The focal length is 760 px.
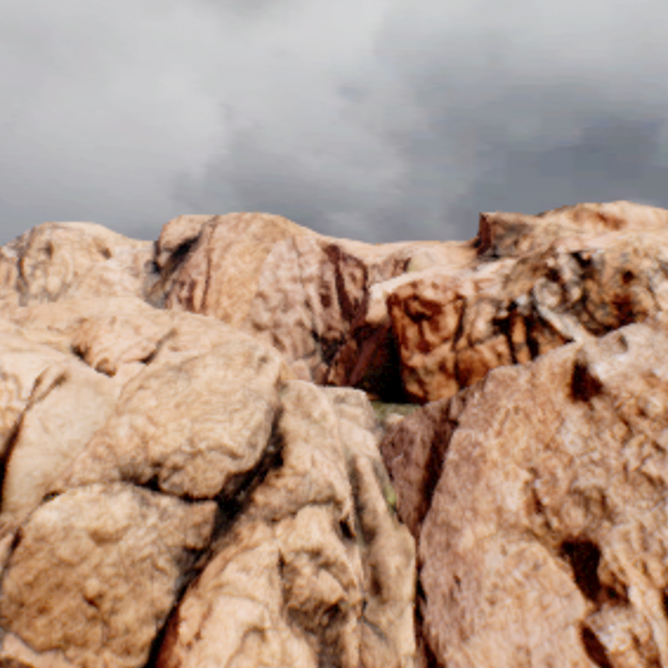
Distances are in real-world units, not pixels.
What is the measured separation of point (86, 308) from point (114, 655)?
74.7 m

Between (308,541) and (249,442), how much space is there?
1426 millimetres

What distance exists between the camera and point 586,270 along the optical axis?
64.3 metres

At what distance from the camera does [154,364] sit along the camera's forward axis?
38.1 feet

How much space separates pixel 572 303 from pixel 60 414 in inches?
2243

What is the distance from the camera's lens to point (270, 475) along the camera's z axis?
393 inches

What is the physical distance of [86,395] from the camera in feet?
44.5

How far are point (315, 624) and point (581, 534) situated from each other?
3.57m

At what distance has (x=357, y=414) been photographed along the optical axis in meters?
14.1

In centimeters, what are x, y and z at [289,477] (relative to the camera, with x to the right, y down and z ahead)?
(-56, 163, 978)

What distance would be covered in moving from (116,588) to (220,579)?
5.02 ft

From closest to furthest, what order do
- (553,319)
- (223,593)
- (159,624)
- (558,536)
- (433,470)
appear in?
(223,593), (159,624), (558,536), (433,470), (553,319)

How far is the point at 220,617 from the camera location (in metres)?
8.73

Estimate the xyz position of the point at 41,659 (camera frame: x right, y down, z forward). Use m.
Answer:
(-3.40, 3.60, 9.72)

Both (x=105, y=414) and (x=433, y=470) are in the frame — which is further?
(x=105, y=414)

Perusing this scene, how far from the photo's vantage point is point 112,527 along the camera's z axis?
32.1ft

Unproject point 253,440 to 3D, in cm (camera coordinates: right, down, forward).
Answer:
(-102, 122, 998)

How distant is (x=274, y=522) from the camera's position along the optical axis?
9496 mm

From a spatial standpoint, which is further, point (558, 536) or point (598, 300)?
point (598, 300)

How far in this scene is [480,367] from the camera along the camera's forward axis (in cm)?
6665

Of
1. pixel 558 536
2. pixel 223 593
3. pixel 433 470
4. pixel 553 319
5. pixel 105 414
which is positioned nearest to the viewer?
pixel 223 593

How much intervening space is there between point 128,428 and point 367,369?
68.5m

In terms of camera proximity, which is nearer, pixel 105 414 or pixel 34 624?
pixel 34 624
